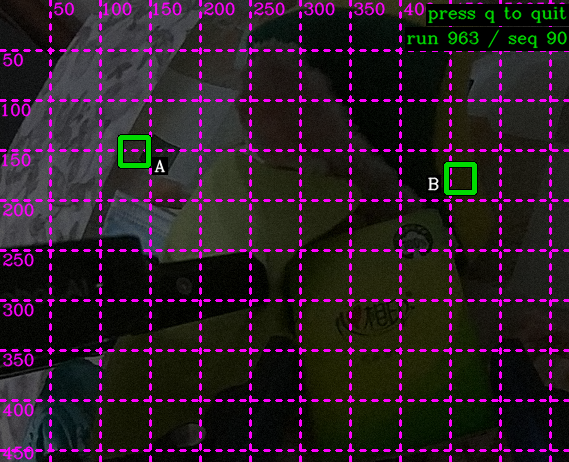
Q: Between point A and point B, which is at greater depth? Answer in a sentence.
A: Point A is deeper.
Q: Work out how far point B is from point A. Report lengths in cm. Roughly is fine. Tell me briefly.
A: About 22 cm apart.
